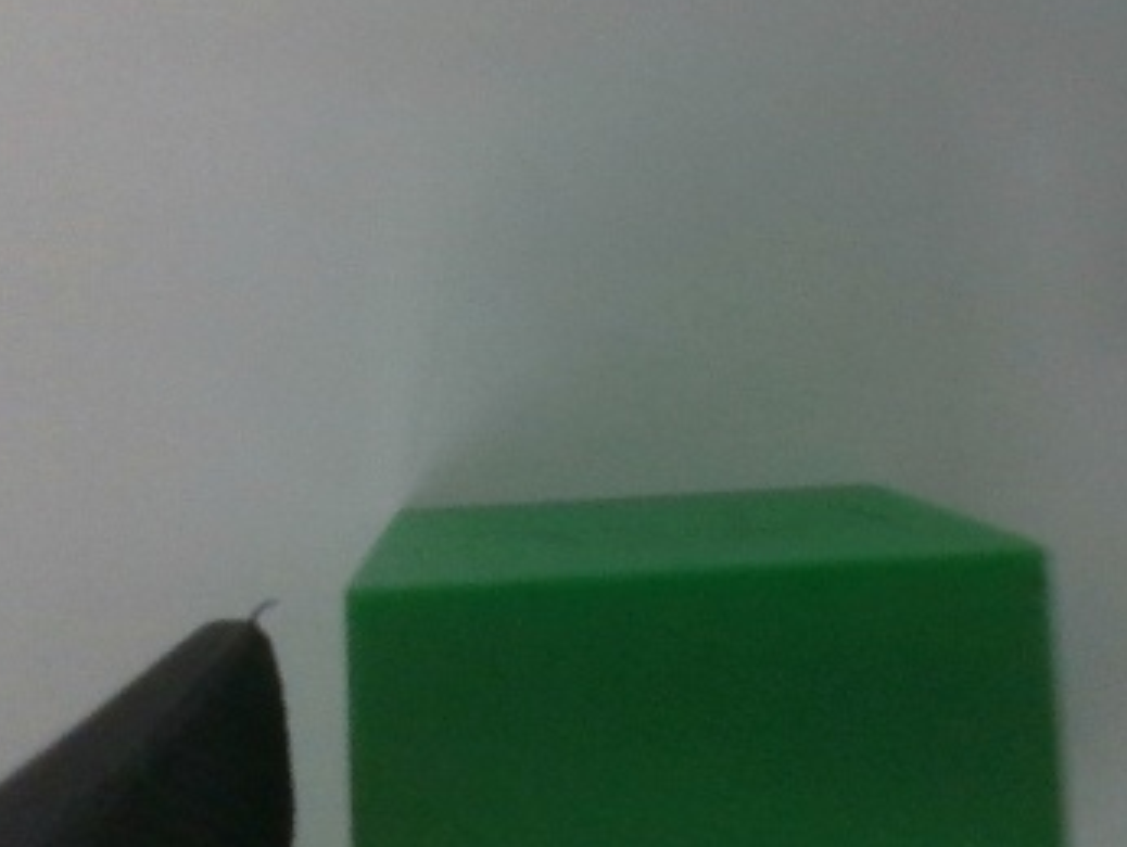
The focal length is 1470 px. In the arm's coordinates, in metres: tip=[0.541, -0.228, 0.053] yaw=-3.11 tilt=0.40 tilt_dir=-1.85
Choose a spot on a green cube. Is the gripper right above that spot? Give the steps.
Green cube: pixel (711, 708)
Where the gripper would land: (739, 700)
Gap right in the image ≈ -0.003 m
Gap up in the image ≈ 0.001 m
Image right, in the arm's axes = (cos(yaw), sin(yaw)) = (cos(-3.11), sin(-3.11)) = (-1.000, -0.032)
Image up, in the arm's axes = (-sin(yaw), cos(yaw)) = (0.032, -1.000)
Move = gap right * image right + gap up * image up = -0.003 * (-1.000, -0.032) + 0.001 * (0.032, -1.000) = (0.003, -0.001) m
New position = tip + move = (0.541, -0.228) + (0.003, -0.001) = (0.544, -0.229) m
Distance to move = sqrt(0.003^2 + (-0.001)^2) = 0.003 m
Lined up (within 0.02 m)? 0.003 < 0.02, so yes
